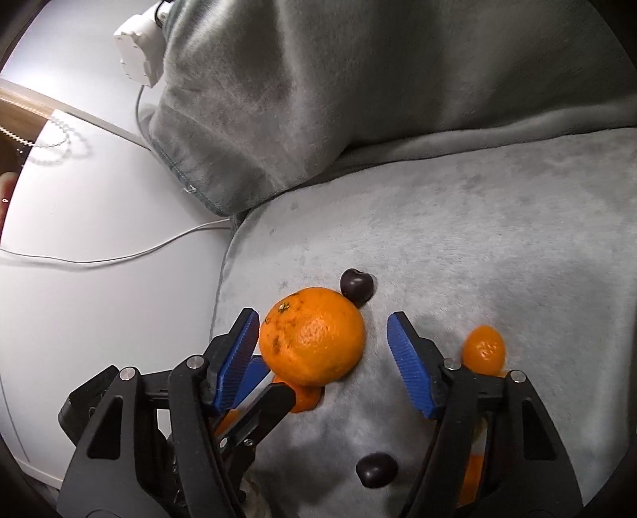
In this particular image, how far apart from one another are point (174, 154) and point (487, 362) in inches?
13.73

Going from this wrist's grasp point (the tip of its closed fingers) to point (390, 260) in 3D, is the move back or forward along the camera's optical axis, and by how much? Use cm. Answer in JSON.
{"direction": "forward", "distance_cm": 3.9}

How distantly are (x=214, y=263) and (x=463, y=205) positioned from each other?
1.110 feet

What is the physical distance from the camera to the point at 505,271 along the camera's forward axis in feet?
0.359

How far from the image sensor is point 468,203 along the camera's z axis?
0.450 ft

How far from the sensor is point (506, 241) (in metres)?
0.113

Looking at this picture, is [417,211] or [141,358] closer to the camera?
[417,211]

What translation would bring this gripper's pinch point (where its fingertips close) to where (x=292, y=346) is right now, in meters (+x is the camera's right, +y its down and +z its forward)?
(-0.017, 0.018, 0.004)

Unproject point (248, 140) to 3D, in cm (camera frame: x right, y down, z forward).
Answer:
(-6.9, -10.6, 21.1)

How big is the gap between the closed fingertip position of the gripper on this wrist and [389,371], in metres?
0.062

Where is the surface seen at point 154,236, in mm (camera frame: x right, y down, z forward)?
(-233, -22, 288)

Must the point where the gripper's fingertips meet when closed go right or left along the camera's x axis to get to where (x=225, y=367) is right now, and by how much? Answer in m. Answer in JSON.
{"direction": "left", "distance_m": 0.034}

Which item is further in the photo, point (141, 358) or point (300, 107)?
point (141, 358)

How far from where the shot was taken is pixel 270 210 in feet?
1.003

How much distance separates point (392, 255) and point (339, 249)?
51 millimetres

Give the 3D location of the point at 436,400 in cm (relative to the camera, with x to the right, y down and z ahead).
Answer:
(3.7, 4.7, 6.0)

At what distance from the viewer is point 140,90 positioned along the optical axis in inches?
9.20

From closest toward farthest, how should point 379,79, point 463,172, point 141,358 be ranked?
1. point 379,79
2. point 463,172
3. point 141,358

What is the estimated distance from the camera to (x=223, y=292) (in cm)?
33.4

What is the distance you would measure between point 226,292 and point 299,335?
0.740 ft

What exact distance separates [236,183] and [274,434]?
0.915ft

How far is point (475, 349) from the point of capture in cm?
9.6

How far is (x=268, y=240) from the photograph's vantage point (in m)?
0.288

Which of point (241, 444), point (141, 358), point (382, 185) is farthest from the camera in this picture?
point (141, 358)

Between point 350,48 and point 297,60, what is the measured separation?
32mm

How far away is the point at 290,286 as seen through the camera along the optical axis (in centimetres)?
23.5
